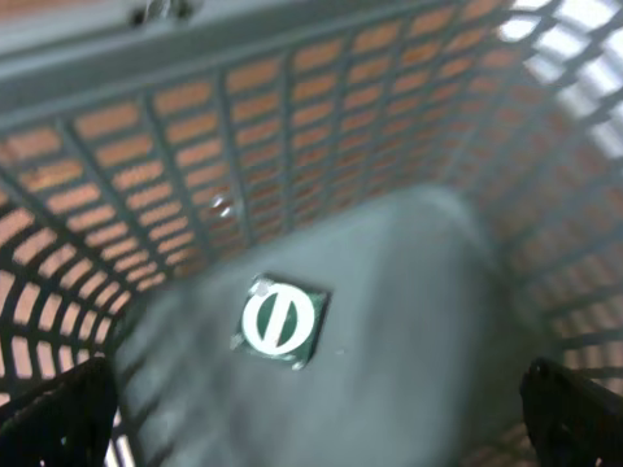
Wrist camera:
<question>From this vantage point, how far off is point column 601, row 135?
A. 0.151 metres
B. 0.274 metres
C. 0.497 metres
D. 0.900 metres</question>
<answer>B</answer>
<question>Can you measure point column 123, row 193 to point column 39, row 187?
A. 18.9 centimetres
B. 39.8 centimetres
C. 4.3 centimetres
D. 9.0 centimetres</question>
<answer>C</answer>
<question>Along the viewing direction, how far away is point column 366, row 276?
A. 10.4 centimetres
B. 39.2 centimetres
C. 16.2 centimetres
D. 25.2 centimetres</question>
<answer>B</answer>
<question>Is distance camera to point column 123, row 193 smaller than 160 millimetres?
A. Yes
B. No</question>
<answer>B</answer>
